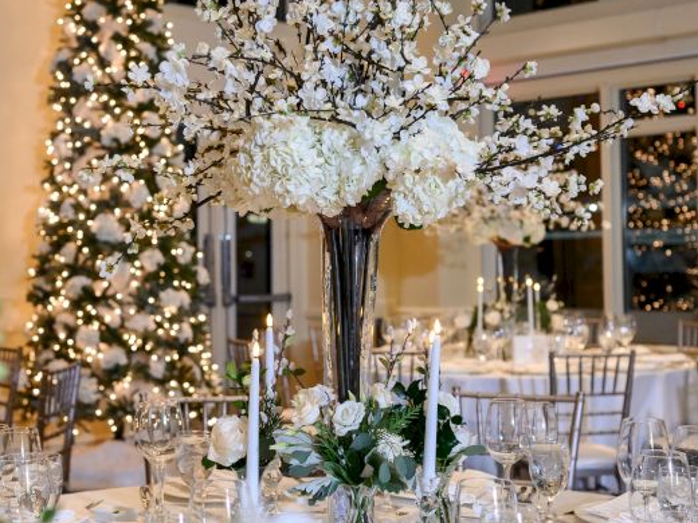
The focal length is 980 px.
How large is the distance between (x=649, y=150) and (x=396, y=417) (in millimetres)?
6293

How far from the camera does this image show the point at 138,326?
6.36 metres

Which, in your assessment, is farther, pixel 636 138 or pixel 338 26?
pixel 636 138

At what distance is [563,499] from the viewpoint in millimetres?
2382

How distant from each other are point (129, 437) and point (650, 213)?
4185mm

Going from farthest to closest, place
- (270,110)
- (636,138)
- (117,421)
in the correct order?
(636,138)
(117,421)
(270,110)

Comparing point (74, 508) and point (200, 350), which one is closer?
point (74, 508)

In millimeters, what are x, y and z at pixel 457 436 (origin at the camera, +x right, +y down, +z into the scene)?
(199, 323, 1815)

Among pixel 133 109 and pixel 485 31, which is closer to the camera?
pixel 485 31

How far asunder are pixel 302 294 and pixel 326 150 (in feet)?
23.3

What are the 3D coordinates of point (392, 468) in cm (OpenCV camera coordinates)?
(7, 34, 161)

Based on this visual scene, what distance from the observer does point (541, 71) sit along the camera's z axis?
777cm

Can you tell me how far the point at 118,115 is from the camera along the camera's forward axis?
6.52m

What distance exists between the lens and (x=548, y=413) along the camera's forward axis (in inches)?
84.8

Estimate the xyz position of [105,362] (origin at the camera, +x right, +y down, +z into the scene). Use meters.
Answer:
(-1.57, 0.65, 6.25)

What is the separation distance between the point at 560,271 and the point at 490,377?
3.22 m

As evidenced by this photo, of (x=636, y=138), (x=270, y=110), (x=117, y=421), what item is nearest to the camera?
(x=270, y=110)

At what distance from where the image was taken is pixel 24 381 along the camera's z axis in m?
6.03

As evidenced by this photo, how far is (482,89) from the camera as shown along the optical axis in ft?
6.36

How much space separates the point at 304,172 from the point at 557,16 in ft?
21.0

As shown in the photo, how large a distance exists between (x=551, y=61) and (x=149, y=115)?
5.90m

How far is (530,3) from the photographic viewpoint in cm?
799

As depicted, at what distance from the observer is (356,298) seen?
205 cm
